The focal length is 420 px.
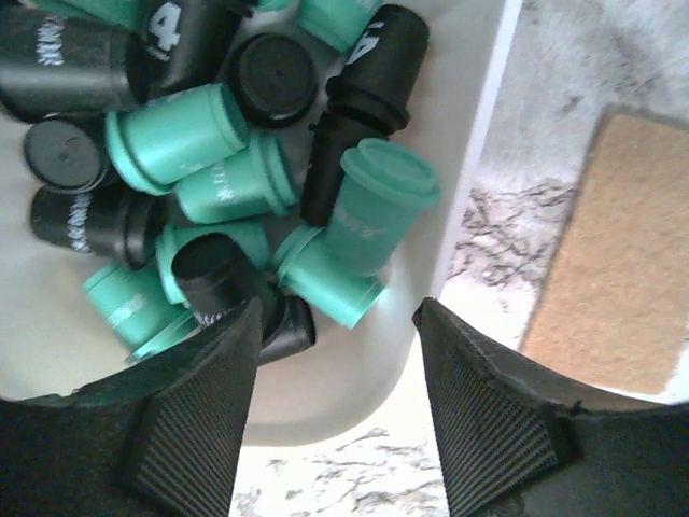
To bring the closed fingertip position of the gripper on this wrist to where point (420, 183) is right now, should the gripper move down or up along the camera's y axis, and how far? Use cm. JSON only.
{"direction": "up", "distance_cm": 4.4}

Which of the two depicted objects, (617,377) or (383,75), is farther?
(617,377)

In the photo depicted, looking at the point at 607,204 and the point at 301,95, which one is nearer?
the point at 301,95

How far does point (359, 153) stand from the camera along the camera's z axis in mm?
147

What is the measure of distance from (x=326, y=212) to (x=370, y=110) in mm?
43

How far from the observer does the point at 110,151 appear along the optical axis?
0.466 ft

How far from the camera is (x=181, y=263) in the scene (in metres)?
0.144

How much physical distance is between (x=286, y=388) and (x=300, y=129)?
114mm

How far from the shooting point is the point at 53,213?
0.157m

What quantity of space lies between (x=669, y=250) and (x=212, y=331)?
0.247 metres

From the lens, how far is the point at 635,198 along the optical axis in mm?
219

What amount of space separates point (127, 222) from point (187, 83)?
55 mm

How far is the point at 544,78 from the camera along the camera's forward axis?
20.0 centimetres

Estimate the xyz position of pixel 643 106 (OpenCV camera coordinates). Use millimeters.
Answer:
(151, -79, 213)

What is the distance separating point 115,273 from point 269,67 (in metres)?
0.101

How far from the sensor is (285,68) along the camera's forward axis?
0.141 metres

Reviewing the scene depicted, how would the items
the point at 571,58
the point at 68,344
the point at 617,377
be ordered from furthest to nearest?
1. the point at 617,377
2. the point at 571,58
3. the point at 68,344

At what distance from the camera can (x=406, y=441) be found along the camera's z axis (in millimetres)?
254

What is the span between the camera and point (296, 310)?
18.2 cm

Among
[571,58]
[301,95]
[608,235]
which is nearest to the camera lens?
[301,95]

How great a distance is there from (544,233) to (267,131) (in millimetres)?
152

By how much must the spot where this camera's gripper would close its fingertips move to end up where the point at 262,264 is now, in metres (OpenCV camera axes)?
(-0.029, -0.017, 0.026)

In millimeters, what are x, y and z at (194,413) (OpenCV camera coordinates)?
(-30, 30, 82)

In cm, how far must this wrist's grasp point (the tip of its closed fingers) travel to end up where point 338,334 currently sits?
5.8

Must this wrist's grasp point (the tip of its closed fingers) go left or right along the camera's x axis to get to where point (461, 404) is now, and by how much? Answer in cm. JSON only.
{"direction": "right", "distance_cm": 3.2}

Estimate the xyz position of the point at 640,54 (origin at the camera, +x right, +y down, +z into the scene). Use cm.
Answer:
(14.3, -10.1, 20.5)
